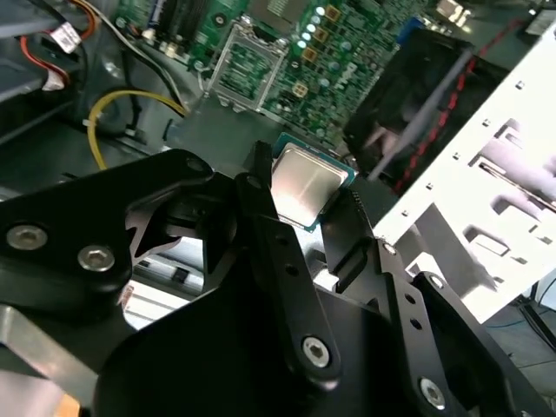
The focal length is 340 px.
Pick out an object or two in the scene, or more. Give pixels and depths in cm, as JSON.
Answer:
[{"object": "cpu", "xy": [305, 184], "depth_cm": 14.9}]

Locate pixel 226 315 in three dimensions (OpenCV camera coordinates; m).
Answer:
(-0.010, 0.022, 0.070)

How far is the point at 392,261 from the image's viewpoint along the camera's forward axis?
0.371 feet

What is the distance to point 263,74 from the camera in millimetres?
317

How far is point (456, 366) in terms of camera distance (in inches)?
3.69

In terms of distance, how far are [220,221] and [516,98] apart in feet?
0.543

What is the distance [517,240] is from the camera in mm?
430

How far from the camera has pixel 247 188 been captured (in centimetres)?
10.8

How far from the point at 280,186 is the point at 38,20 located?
8.06 inches

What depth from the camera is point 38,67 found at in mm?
273

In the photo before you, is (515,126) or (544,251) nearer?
(515,126)

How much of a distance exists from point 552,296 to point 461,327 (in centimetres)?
185.2

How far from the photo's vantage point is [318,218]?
0.518 ft

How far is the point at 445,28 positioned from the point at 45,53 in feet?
1.134

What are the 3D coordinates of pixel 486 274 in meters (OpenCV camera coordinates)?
(0.189, 0.061, 0.306)

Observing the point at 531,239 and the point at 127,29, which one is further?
the point at 531,239

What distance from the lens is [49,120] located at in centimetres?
33.2

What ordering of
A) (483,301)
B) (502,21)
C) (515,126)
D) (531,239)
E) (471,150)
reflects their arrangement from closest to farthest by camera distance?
(471,150) → (502,21) → (483,301) → (515,126) → (531,239)
